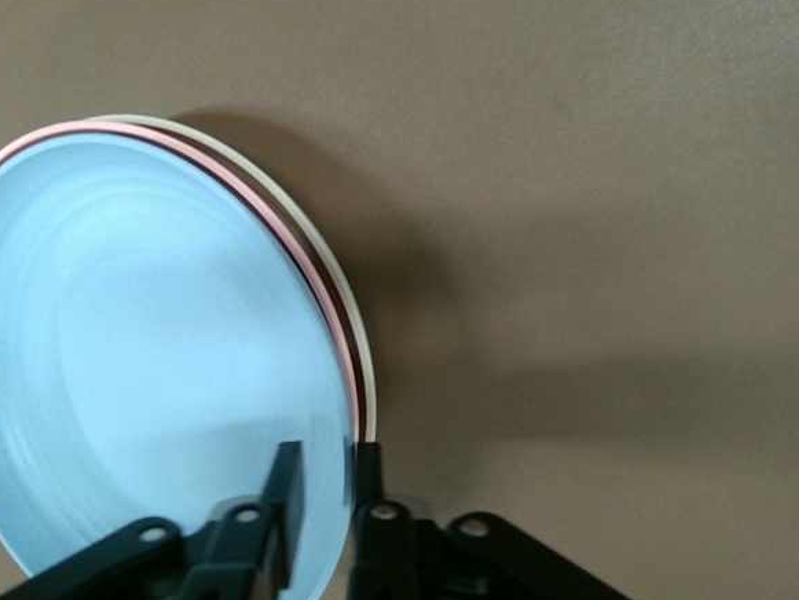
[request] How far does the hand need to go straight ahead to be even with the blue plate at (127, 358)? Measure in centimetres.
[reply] 5.6 centimetres or so.
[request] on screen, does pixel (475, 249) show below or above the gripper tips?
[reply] In the photo, pixel (475, 249) is above the gripper tips.
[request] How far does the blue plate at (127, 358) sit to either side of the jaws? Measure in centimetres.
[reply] Maybe 8.5 centimetres left.
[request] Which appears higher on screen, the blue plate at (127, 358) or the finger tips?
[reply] The blue plate at (127, 358) is higher in the picture.
